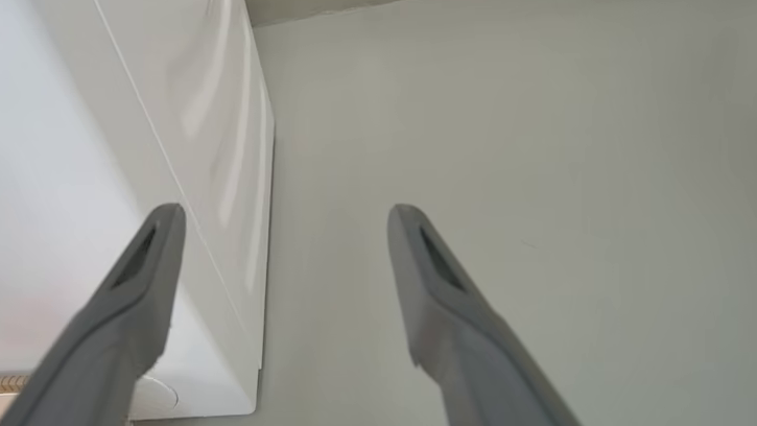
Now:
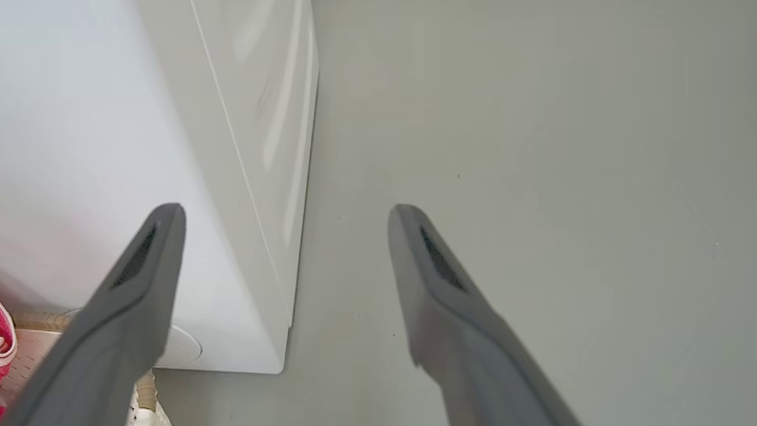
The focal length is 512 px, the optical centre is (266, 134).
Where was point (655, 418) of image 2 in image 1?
[588, 420]
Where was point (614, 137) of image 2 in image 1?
[540, 165]
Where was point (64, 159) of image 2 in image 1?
[37, 239]
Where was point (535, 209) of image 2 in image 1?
[474, 238]
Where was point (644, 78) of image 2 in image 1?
[565, 109]
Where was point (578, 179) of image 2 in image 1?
[511, 207]
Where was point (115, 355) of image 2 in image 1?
on the gripper
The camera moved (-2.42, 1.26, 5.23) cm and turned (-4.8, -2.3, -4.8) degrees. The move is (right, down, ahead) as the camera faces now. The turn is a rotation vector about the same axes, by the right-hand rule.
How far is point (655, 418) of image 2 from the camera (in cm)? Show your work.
Match in image 1: (588, 420)
Lens distortion: too large to triangulate
Depth by eye ≈ 35.6 cm
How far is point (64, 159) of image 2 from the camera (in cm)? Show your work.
Match in image 1: (37, 239)
Lens distortion: small
With the camera's turn undone = (37, 239) rotated by (4.8, 2.3, 4.8) degrees = (58, 176)
Shift in y = 176 - 159 = 17 px
Pixels from centre = 176 - 134 = 42 px
Depth = (focal length · move down - pixels from centre · move ahead) / shift = (512 · 1.26 - 42 · 5.23) / 17 = (645.12 - 219.66) / 17 = 425.46 / 17 = 25.0 cm
